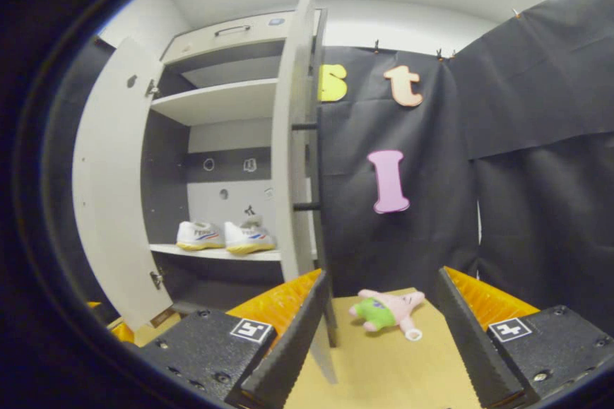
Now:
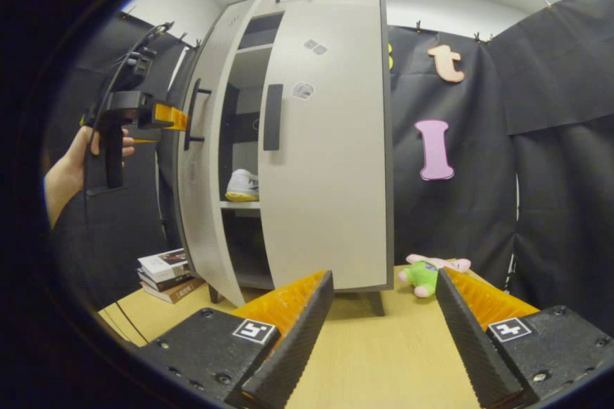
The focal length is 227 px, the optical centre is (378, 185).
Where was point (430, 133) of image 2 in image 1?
[383, 164]
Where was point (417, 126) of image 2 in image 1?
[369, 157]
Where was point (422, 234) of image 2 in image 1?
[376, 268]
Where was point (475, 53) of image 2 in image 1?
[435, 72]
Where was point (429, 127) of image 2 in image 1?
[382, 158]
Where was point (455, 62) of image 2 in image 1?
[413, 84]
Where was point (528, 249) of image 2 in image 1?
[493, 272]
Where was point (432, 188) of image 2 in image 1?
[386, 221]
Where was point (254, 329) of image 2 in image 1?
on the gripper
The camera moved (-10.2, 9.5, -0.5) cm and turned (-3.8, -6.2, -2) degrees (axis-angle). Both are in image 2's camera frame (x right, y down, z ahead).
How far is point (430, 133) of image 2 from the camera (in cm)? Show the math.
Match in image 1: (383, 164)
Lens distortion: too large to triangulate
Depth by eye ≈ 101.8 cm
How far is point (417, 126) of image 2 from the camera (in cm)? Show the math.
Match in image 1: (369, 157)
Lens distortion: too large to triangulate
Depth by eye ≈ 101.4 cm
